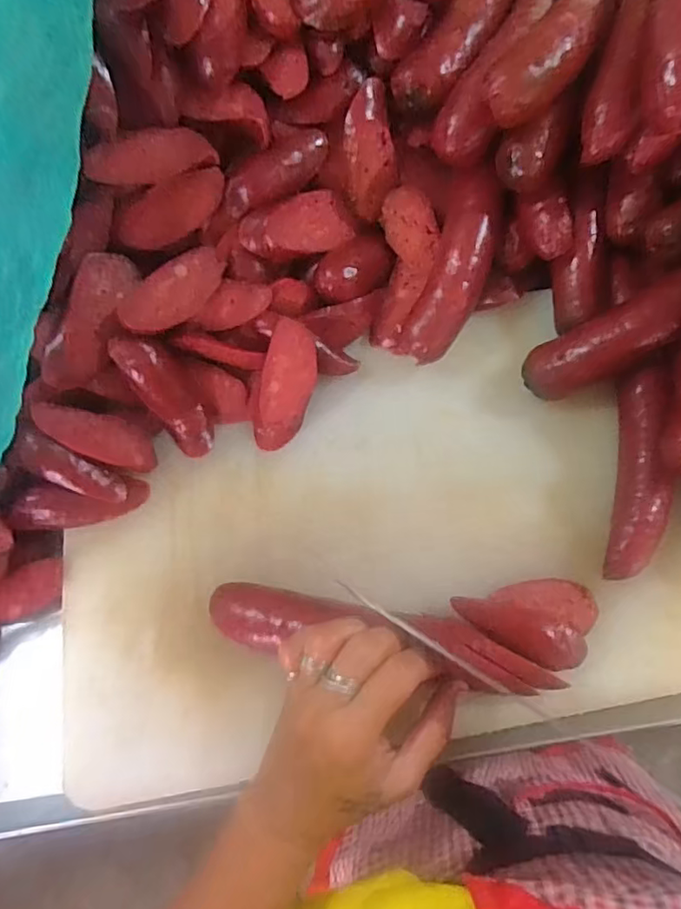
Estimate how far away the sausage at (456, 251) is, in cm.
39.9
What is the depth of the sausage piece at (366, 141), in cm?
37.9
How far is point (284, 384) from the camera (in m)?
0.383
